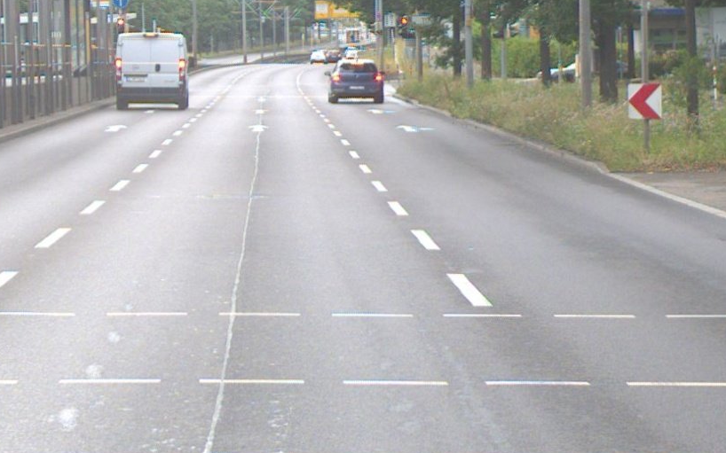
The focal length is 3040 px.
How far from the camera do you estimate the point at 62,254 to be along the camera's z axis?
24484 millimetres

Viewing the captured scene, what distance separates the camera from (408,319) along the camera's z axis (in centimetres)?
1871

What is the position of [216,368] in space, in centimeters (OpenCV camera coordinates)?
(-75, 73, 1566)

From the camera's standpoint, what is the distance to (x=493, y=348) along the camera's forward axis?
1697cm

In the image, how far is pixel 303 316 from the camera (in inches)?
751

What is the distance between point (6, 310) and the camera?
19.0 m

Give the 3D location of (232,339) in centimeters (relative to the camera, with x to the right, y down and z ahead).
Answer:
(-74, 64, 1729)

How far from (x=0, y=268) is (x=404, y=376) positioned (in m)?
8.16

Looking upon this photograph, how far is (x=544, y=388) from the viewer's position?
49.0 feet

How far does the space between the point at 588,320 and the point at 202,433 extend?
20.7ft

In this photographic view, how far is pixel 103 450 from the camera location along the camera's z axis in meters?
12.4

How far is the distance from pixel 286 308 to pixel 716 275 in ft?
15.8

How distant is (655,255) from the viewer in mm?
25456

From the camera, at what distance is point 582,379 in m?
15.3

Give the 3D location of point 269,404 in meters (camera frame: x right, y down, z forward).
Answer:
(-0.43, 0.82, 14.05)
